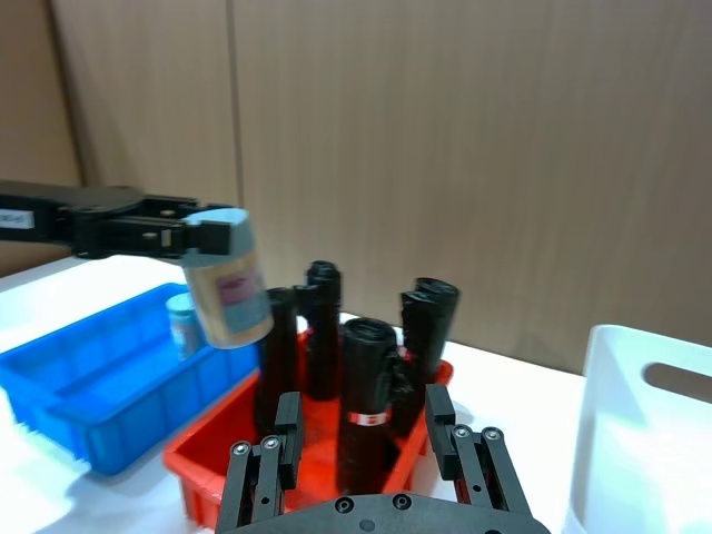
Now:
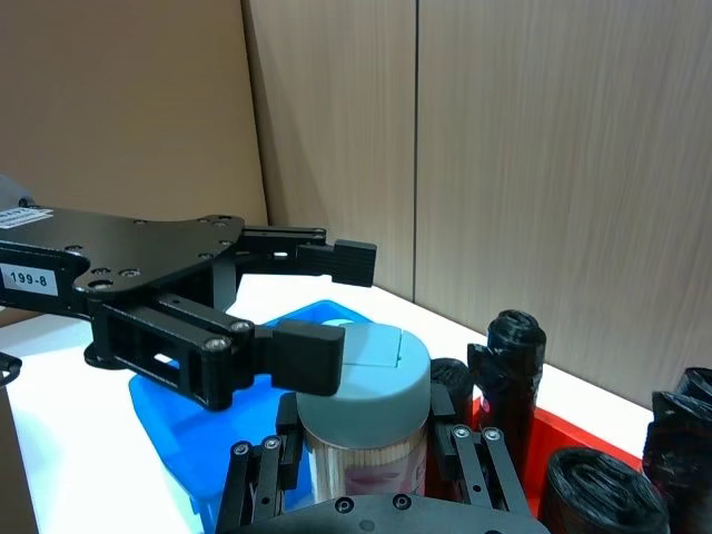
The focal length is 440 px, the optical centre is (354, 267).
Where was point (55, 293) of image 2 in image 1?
[31, 226]
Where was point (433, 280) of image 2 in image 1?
[261, 263]
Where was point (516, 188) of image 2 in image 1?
[319, 183]
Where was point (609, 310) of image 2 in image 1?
[388, 267]
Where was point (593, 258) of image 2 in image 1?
[374, 231]
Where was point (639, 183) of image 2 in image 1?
[395, 176]
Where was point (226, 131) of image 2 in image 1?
[37, 134]
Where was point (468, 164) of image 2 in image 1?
[282, 165]
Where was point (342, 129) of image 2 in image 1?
[168, 136]
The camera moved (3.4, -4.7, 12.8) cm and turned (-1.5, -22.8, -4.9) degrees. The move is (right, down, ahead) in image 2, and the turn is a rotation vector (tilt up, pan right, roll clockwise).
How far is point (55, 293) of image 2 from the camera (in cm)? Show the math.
In image 1: (31, 226)
Lens distortion: small
With the camera's turn undone = (31, 226) rotated by (1.5, 22.8, 4.9) degrees = (252, 206)
Shift in x = 252 − 55 = 197 px
Pixels from centre = 252 − 354 = -102 px
Depth = (focal length × move right − pixels from centre × move ahead) / shift = (440 × 3.4 − (-102) × 12.8) / 197 = (1496 − (-1305.6)) / 197 = 2801.6 / 197 = 14.2 cm
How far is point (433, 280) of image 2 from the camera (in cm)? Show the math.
In image 1: (261, 263)
Lens distortion: small
With the camera's turn undone = (261, 263) rotated by (1.5, 22.8, 4.9) degrees = (439, 251)
Shift in y = 251 − 280 = -29 px
Pixels from centre = 251 − 267 = -16 px
Depth = (focal length × move down − pixels from centre × move ahead) / shift = (440 × (-4.7) − (-16) × 12.8) / (-29) = (-2068 − (-204.8)) / (-29) = -1863.2 / (-29) = 64.2 cm
